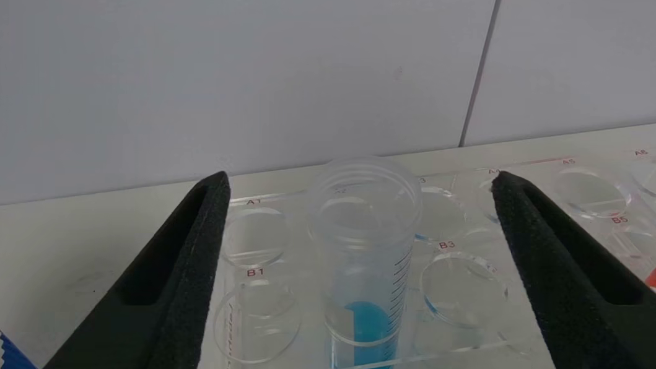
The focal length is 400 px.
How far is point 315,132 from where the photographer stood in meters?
0.280

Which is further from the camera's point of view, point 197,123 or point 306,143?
point 306,143

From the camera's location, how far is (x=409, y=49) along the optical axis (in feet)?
0.804

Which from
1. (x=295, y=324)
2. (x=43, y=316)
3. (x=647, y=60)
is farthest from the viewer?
(x=647, y=60)

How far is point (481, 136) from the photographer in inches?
12.05

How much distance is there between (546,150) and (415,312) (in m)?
0.190

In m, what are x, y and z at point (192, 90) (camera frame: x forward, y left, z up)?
(0.243, 0.082, 0.057)

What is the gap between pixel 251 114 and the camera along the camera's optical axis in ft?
0.859

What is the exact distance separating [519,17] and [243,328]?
0.780 feet

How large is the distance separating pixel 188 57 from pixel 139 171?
0.098 meters

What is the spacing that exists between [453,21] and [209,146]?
0.174 m

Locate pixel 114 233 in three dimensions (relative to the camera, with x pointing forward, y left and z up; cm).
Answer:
(26.8, 14.4, -3.3)

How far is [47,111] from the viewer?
23.7cm

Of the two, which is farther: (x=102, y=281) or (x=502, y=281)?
(x=102, y=281)

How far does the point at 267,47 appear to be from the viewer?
231 mm

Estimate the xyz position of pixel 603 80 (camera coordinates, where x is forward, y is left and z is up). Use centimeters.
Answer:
(28.9, -19.9, 7.6)

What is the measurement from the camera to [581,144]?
0.319 meters

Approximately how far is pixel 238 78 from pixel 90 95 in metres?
0.086

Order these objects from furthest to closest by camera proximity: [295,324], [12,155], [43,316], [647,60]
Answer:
[647,60] → [12,155] → [43,316] → [295,324]

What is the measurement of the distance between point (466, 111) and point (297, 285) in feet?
0.578

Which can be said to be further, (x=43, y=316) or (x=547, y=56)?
(x=547, y=56)

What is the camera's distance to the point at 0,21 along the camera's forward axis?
0.655 ft

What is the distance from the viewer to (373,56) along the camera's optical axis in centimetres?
24.5
